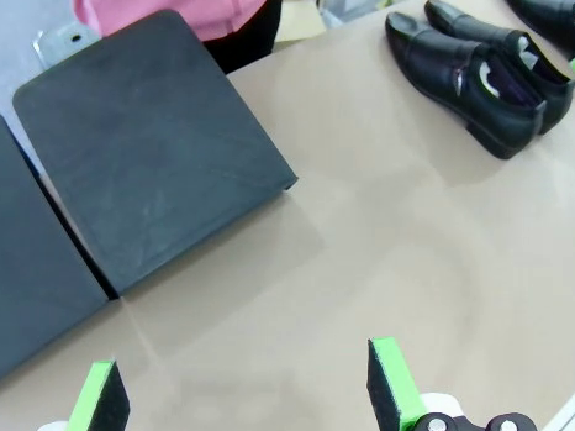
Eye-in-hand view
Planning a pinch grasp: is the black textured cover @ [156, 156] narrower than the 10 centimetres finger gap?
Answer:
no
